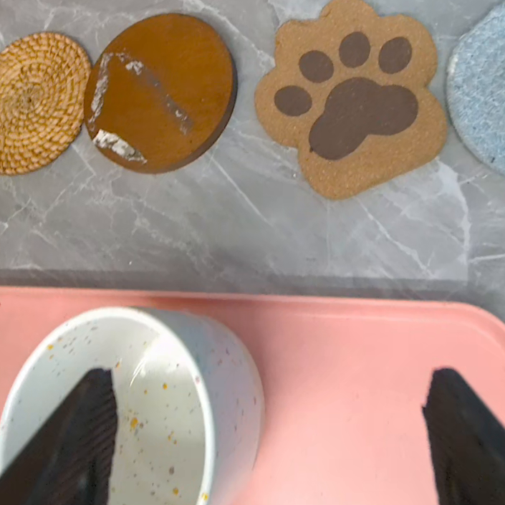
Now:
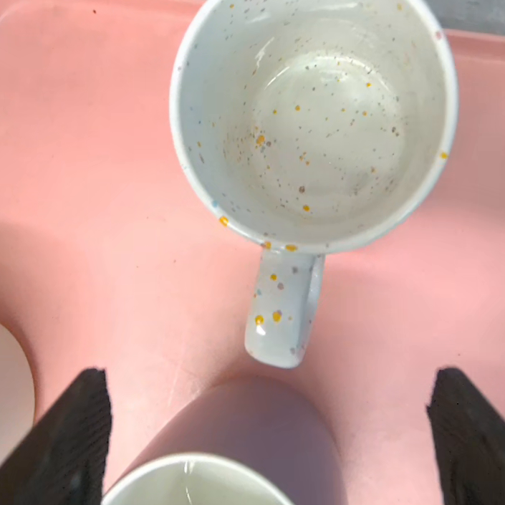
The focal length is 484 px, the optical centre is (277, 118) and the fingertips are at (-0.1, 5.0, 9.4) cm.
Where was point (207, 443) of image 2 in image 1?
out of view
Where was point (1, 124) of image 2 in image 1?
out of view
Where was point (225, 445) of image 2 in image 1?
out of view
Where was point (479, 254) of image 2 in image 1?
out of view
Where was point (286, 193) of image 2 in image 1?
[157, 477]
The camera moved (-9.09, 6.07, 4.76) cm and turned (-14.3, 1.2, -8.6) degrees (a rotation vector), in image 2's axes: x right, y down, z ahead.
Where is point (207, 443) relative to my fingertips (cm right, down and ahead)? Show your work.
In image 1: out of view, so can't triangulate
Depth ~ 15.7 cm
Right of the camera ~ -2.3 cm
Down from the camera ~ 9.9 cm
From the fingertips = (right, down, depth) - fingertips = (-2.3, 9.9, 15.7) - (-0.1, 5.0, 9.4) = (-2.2, 4.9, 6.3) cm
Between the fingers? no
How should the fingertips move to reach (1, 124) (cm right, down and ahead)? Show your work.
In image 1: out of view, so can't triangulate
Depth ~ 27.3 cm
Right of the camera = (x - centre x) * depth / focal length = (1 - 277) * 27.3 / 484 = -15.6 cm
Down from the camera = (y - centre y) * depth / focal length = (124 - 118) * 27.3 / 484 = 0.3 cm
From the fingertips = (right, down, depth) - fingertips = (-15.6, 0.3, 27.3) - (-0.1, 5.0, 9.4) = (-15.5, -4.7, 17.9) cm
Between the fingers? no
